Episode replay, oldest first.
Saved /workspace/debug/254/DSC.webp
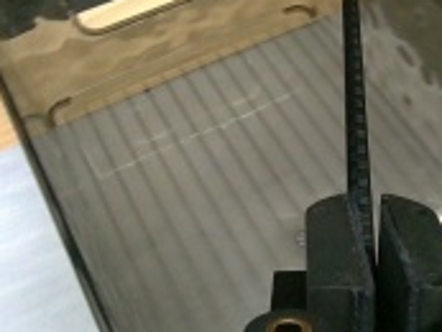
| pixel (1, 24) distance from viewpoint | 25.6 cm. |
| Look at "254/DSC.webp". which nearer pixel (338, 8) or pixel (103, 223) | Pixel (103, 223). |
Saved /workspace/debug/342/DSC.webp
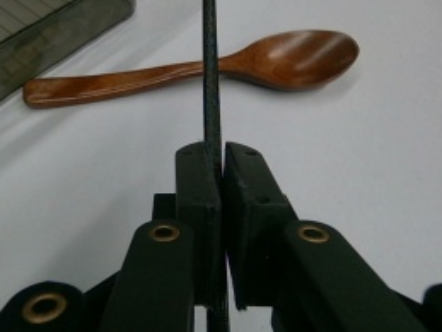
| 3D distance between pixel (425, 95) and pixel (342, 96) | 5.5 cm. |
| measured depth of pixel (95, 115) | 19.0 cm. |
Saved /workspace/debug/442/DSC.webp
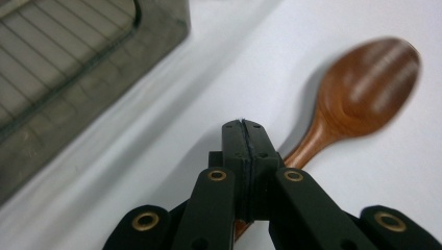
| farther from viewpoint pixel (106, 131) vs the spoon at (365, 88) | Pixel (106, 131). |
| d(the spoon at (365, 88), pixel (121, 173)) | 11.8 cm. |
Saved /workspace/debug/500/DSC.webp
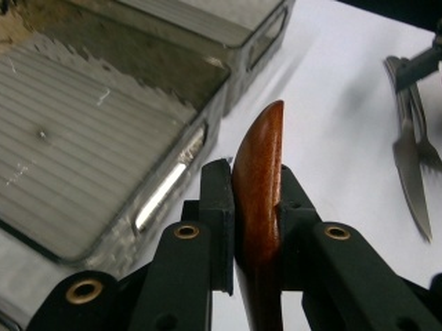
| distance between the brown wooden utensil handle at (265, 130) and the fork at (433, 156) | 27.2 cm. |
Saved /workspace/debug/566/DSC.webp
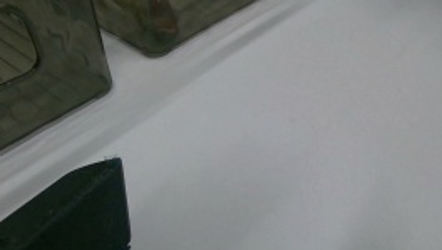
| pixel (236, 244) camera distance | 15.3 cm. |
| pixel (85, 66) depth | 19.7 cm. |
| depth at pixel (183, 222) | 16.1 cm. |
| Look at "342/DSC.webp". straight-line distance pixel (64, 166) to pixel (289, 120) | 12.3 cm. |
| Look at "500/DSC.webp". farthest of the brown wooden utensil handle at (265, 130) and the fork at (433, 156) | The fork. |
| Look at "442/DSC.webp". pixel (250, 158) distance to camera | 7.7 cm. |
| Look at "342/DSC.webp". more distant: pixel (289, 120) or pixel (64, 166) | Pixel (289, 120). |
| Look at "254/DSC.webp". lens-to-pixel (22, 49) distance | 26.9 cm. |
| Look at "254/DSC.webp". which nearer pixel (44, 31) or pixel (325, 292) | Pixel (325, 292). |
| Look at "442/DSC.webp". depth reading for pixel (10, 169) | 8.9 cm. |
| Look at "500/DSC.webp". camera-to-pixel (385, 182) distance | 26.3 cm. |
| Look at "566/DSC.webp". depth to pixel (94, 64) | 20.1 cm. |
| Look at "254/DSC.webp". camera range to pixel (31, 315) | 23.7 cm. |
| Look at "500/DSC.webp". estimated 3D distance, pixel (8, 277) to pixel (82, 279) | 16.9 cm. |
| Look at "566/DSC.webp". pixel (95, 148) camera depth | 19.1 cm. |
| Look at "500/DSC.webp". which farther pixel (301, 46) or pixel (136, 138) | Pixel (301, 46). |
